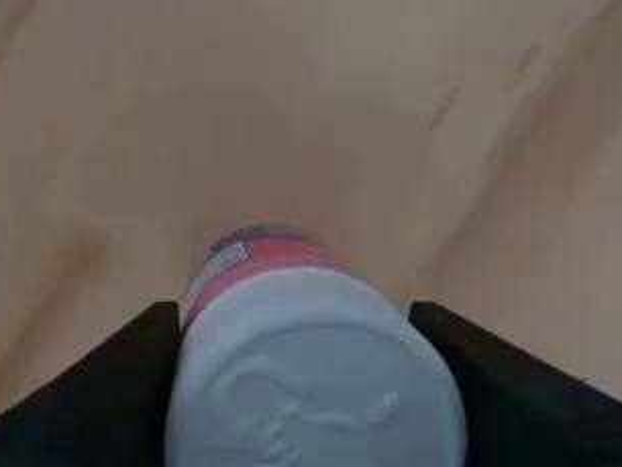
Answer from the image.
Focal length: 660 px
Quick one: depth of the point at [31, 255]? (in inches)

6.1 in

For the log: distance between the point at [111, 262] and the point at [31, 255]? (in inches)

0.8 in

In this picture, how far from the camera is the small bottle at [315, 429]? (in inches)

3.2 in

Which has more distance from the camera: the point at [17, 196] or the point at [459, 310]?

the point at [459, 310]

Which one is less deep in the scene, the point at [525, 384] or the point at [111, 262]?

the point at [525, 384]

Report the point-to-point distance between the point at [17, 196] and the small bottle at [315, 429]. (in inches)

4.1 in

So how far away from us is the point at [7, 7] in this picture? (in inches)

5.5 in

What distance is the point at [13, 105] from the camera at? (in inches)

5.7 in

